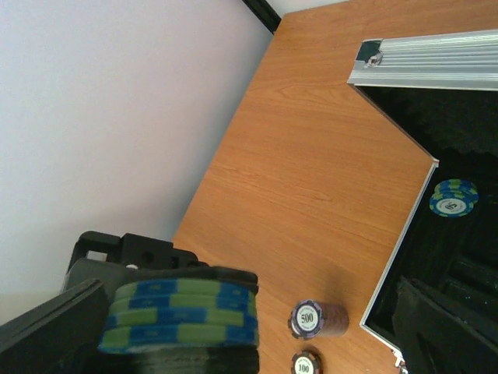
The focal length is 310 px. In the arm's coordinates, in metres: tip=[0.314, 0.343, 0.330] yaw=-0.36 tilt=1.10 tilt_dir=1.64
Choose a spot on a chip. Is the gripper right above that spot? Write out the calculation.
Chip: pixel (177, 315)
Where the gripper would land: (252, 294)
Error right in the image ≈ 0.003 m
Error up in the image ≈ -0.008 m
Image right, in the arm's axes = (cos(yaw), sin(yaw)) = (cos(-0.36), sin(-0.36)) = (0.936, -0.352)
Image up, in the arm's axes = (-sin(yaw), cos(yaw)) = (0.352, 0.936)
Move = error right × image right + error up × image up = 0.003 × (0.936, -0.352) + (-0.008) × (0.352, 0.936) = (0.000, -0.009) m
New position = tip + move = (0.314, 0.343) + (0.000, -0.009) = (0.314, 0.334) m
Length of the move = √(0.000² + (-0.009)²) = 0.009 m
Lined up (within 0.02 m)? 0.009 < 0.02, so yes
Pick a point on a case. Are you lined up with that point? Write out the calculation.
Case: pixel (433, 83)
Where the gripper would land: (252, 294)
Error right in the image ≈ 0.062 m
Error up in the image ≈ 0.117 m
Image right, in the arm's axes = (cos(yaw), sin(yaw)) = (cos(-0.36), sin(-0.36)) = (0.936, -0.352)
Image up, in the arm's axes = (-sin(yaw), cos(yaw)) = (0.352, 0.936)
Move = error right × image right + error up × image up = 0.062 × (0.936, -0.352) + 0.117 × (0.352, 0.936) = (0.099, 0.088) m
New position = tip + move = (0.314, 0.343) + (0.099, 0.088) = (0.413, 0.431) m
Length of the move = √(0.099² + 0.088²) = 0.132 m
Lined up (within 0.02 m)? 0.132 ≥ 0.02, so no
